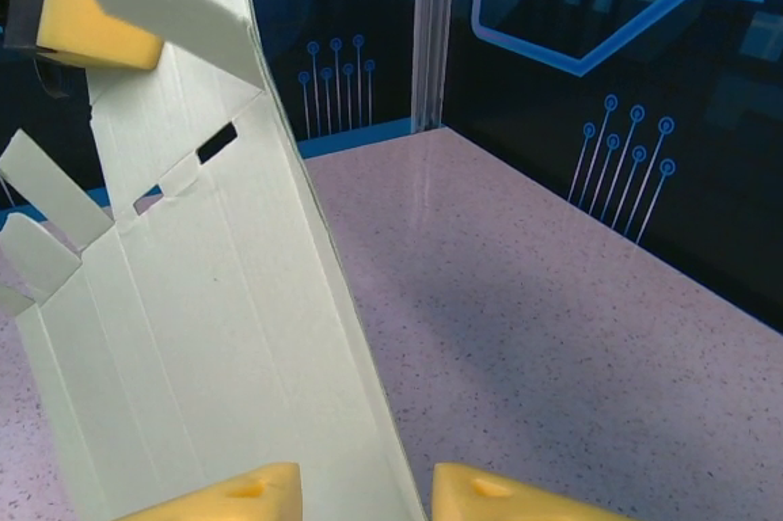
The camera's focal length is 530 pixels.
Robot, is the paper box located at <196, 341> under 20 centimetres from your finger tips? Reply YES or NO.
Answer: YES
